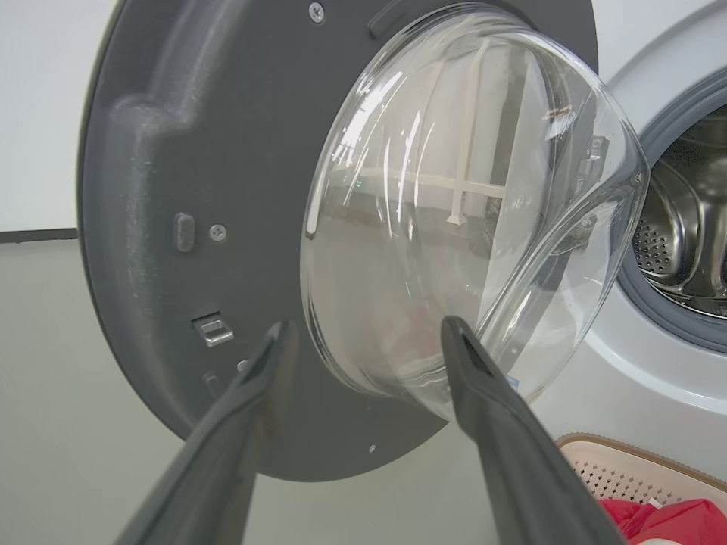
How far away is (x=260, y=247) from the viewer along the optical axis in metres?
0.148

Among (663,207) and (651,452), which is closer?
(651,452)

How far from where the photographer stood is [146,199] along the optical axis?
4.53 inches

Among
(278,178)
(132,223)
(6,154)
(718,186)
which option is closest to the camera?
(132,223)

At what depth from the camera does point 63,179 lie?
1.293m

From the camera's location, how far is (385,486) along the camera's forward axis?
56.4cm

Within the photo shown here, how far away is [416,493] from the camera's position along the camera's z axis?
553 millimetres

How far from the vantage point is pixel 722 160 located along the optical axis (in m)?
0.546

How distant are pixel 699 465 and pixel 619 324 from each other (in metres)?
0.213

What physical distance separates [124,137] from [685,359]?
0.583m

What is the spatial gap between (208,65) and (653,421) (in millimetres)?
609

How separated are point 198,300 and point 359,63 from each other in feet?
0.358

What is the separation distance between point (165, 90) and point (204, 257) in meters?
0.054

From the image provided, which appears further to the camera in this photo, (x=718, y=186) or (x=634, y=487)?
(x=718, y=186)

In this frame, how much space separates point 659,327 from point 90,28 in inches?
62.22

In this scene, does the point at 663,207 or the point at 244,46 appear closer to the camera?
the point at 244,46

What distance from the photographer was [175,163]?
0.116 metres

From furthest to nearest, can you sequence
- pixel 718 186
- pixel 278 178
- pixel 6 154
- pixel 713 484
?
pixel 6 154 > pixel 718 186 > pixel 713 484 > pixel 278 178

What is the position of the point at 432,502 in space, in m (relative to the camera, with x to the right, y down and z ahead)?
(0.100, 0.336, 0.541)

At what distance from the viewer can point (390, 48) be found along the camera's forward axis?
0.483ft

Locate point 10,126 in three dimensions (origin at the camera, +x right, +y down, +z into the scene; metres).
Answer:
(-1.145, -0.476, 1.189)

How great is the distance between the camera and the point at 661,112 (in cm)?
34.7

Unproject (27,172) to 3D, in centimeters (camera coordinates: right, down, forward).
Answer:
(-114.6, -34.3, 126.6)
